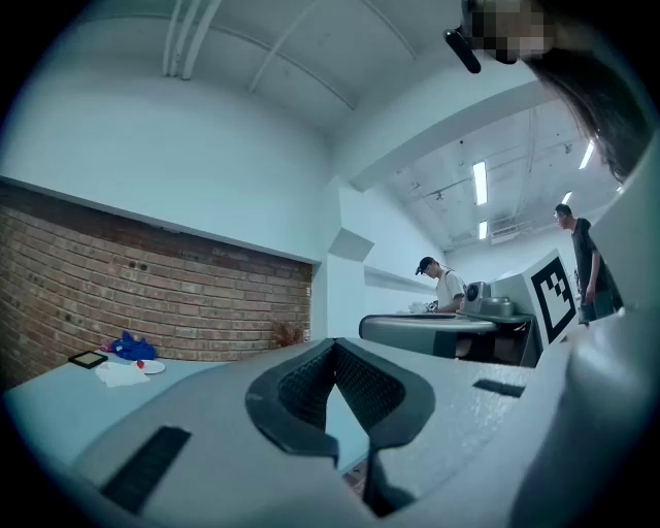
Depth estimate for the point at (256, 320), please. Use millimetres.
~863 millimetres
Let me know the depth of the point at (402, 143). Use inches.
~38.5 inches
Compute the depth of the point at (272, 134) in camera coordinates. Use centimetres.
~111.9 centimetres
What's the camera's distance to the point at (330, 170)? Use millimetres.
~1551 millimetres
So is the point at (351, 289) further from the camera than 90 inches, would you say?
nope
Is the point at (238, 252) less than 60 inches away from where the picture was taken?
yep
